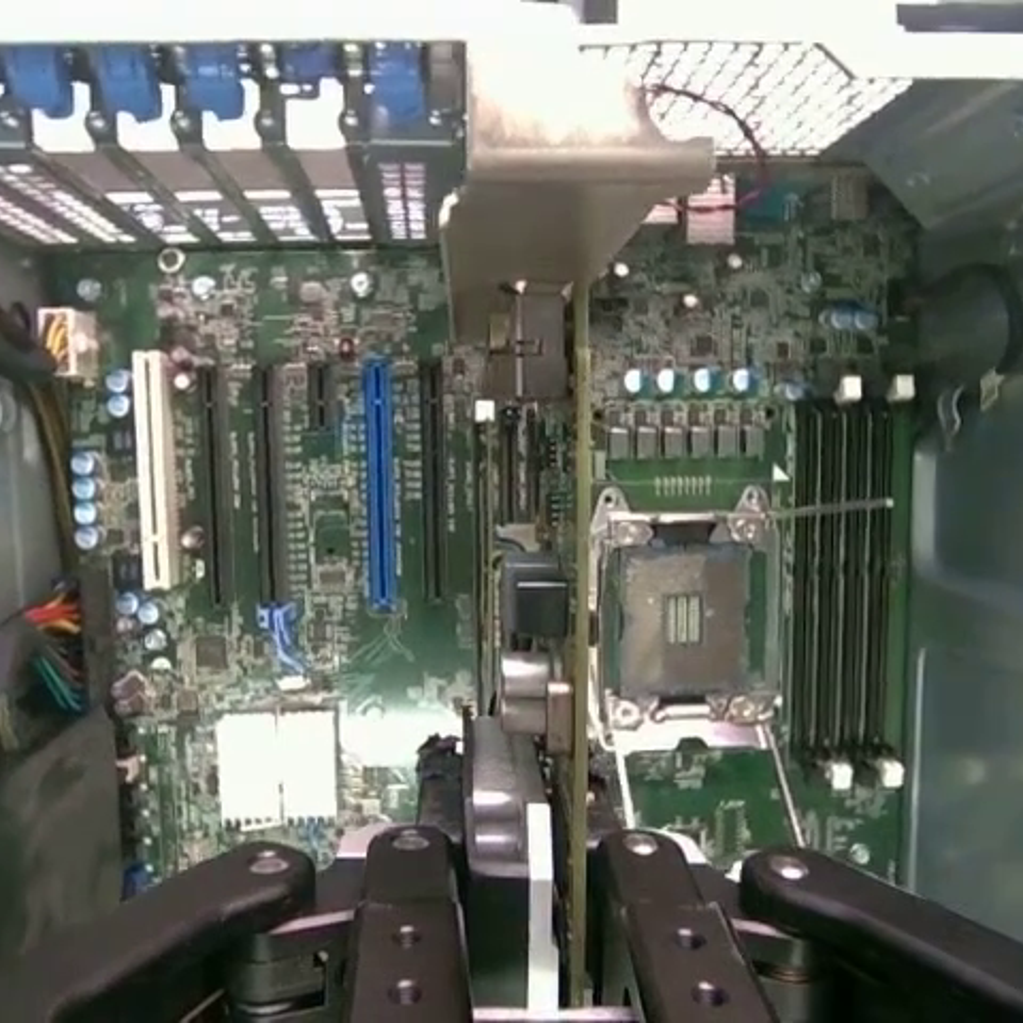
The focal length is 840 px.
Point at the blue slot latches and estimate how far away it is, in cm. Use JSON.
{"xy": [216, 88], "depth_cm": 19.1}
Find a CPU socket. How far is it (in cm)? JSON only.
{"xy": [683, 619], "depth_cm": 32.5}
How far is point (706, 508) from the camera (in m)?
0.323
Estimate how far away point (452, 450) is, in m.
0.317
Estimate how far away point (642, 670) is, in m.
0.325
